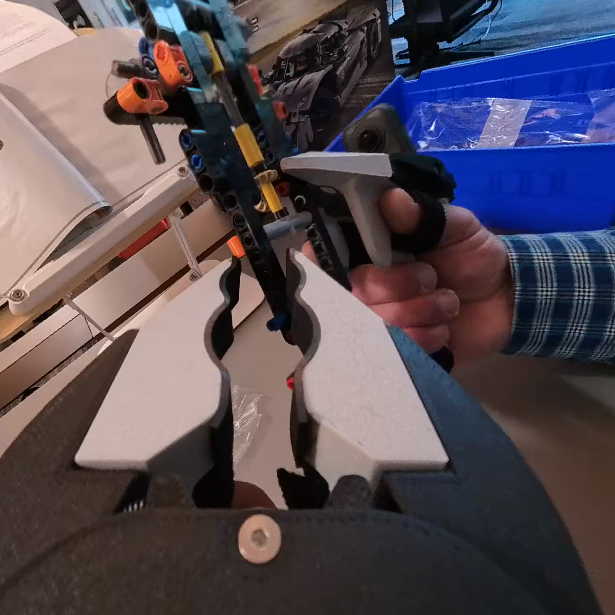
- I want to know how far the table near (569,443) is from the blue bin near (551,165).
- 22.0 cm
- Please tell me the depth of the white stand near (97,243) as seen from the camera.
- 29.8 cm
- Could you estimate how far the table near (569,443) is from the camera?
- 26.3 cm
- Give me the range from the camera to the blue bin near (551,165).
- 32.3 cm
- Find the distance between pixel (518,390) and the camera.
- 29.4 cm
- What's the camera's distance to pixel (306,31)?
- 52.4 cm
